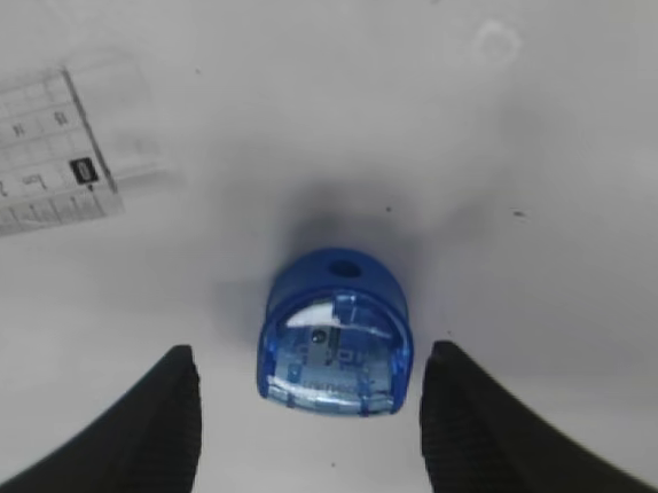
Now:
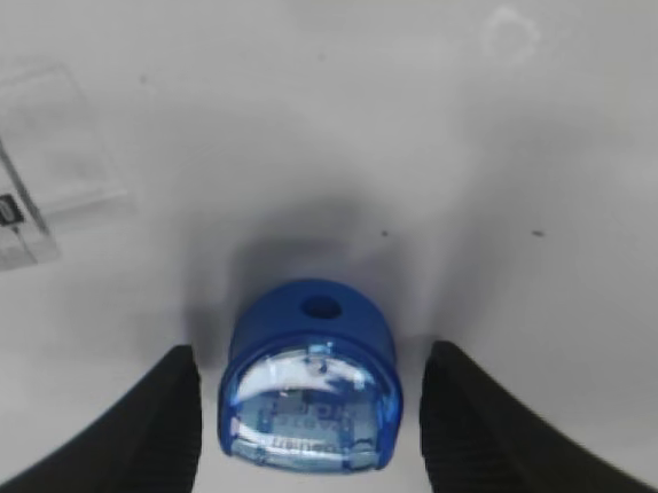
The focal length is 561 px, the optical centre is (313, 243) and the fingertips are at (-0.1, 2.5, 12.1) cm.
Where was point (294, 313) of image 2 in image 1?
[322, 272]
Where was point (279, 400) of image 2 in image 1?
[309, 347]
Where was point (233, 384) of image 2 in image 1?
[272, 332]
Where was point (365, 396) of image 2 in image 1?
[381, 345]
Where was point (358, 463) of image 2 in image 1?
[374, 407]
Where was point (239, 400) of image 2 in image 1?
[275, 347]
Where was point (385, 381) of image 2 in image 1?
[399, 332]
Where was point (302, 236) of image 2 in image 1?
[329, 210]
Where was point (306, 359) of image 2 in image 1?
[333, 310]
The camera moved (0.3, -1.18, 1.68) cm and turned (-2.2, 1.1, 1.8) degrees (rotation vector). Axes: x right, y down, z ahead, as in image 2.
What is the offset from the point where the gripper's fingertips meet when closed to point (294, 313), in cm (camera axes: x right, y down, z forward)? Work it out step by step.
Match in image 1: (322, 272)
Lens distortion: small
Without the rotation = (322, 272) rotated by (2.2, -1.1, -1.8) degrees = (312, 250)
Parallax in y = 250 - 313 = -63 px
Pixels from centre = 250 - 243 = 7 px
Depth = (focal length · move down - pixels from centre · move ahead) / parallax = (561 · (-1.18) - 7 · 1.68) / (-63) = (-661.98 - 11.76) / (-63) = -673.74 / (-63) = 10.7 cm
Right of the camera = (x - centre x) · depth / focal length = (294 - 313) · 10.7 / 561 = -0.4 cm
Down from the camera = (y - centre y) · depth / focal length = (313 - 243) · 10.7 / 561 = 1.3 cm
From the fingertips = (right, down, depth) - fingertips = (-0.4, 1.3, 10.7) - (-0.1, 2.5, 12.1) = (-0.3, -1.2, -1.4) cm
Between the fingers? maybe
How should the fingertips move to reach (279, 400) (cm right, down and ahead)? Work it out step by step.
Match in image 1: (309, 347)
Lens distortion: small
Without the rotation = (309, 347) rotated by (2.2, -1.1, -1.8) degrees = (301, 325)
Parallax in y = 325 - 400 = -75 px
Pixels from centre = 325 - 243 = 82 px
Depth = (focal length · move down - pixels from centre · move ahead) / parallax = (561 · (-1.18) - 82 · 1.68) / (-75) = (-661.98 - 137.76) / (-75) = -799.74 / (-75) = 10.7 cm
Right of the camera = (x - centre x) · depth / focal length = (279 - 313) · 10.7 / 561 = -0.6 cm
Down from the camera = (y - centre y) · depth / focal length = (400 - 243) · 10.7 / 561 = 3.0 cm
From the fingertips = (right, down, depth) - fingertips = (-0.6, 3.0, 10.7) - (-0.1, 2.5, 12.1) = (-0.5, 0.5, -1.4) cm
Between the fingers? yes
